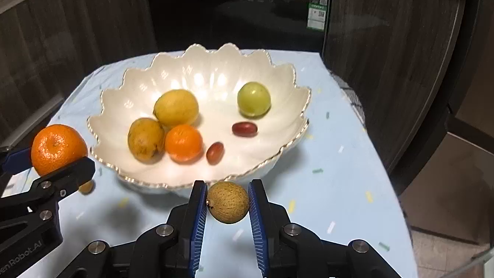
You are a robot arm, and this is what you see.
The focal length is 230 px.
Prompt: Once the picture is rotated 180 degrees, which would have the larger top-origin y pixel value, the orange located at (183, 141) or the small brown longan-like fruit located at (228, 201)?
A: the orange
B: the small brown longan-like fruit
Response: A: the orange

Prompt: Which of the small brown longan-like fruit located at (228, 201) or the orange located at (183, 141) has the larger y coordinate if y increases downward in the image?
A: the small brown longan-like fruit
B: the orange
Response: A: the small brown longan-like fruit

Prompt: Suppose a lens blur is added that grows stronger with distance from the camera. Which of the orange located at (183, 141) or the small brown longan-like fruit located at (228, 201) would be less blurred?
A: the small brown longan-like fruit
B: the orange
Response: A: the small brown longan-like fruit

